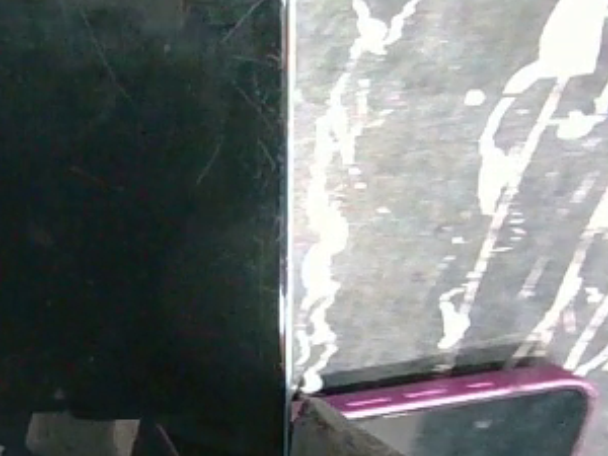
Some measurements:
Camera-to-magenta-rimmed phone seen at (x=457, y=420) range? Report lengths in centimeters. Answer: ~20.5 centimetres
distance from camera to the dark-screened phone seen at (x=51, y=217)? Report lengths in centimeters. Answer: ~12.2 centimetres
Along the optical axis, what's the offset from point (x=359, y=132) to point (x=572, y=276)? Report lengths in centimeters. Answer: ~4.7 centimetres
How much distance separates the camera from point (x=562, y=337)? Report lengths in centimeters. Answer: ~22.3 centimetres
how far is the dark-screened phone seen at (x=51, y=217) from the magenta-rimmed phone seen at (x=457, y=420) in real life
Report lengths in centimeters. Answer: ~11.7 centimetres
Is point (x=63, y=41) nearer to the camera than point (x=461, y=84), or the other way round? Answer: point (x=63, y=41)
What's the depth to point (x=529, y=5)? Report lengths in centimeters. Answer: ~17.7 centimetres
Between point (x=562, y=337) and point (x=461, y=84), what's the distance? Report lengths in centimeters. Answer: ~7.7 centimetres
